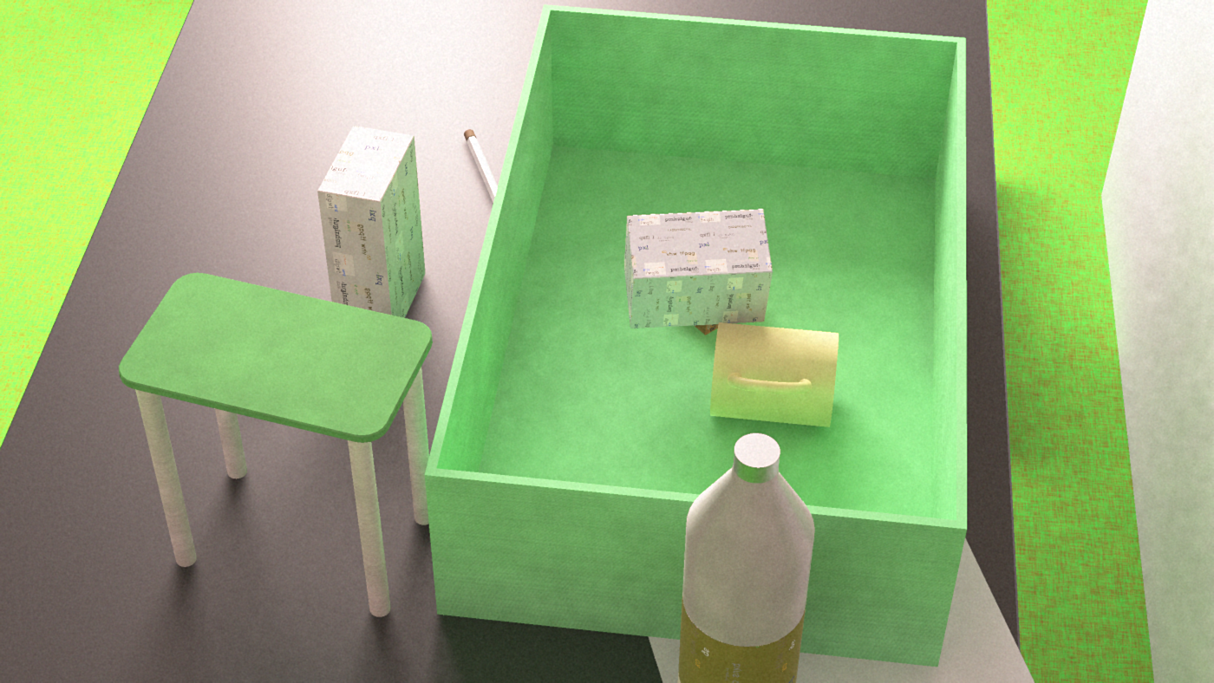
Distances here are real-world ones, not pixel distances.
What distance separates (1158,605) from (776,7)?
1.042 m

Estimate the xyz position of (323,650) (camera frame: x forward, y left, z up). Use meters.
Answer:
(1.565, 0.224, -0.245)

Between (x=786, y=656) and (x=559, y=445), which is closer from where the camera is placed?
(x=786, y=656)

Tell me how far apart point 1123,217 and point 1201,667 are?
96.0cm

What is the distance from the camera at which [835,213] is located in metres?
1.932

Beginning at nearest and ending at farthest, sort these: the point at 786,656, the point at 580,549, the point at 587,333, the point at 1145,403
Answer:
1. the point at 786,656
2. the point at 580,549
3. the point at 587,333
4. the point at 1145,403

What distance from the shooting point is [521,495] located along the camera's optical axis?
4.830 ft

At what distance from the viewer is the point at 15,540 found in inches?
64.63

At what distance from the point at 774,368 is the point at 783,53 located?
363 mm

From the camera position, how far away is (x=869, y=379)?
1774 mm

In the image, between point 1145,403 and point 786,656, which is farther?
point 1145,403

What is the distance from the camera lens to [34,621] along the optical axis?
1.583 m

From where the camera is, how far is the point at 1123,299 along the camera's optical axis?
310.1cm

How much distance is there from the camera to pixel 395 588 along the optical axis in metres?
1.608

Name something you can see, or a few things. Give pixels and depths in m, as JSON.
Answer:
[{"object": "mug", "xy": [774, 374], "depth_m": 1.680}]

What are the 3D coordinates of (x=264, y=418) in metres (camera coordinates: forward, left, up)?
(1.446, 0.251, -0.056)

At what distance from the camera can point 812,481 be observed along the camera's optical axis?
1.688 meters

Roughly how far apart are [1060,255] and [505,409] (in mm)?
1749
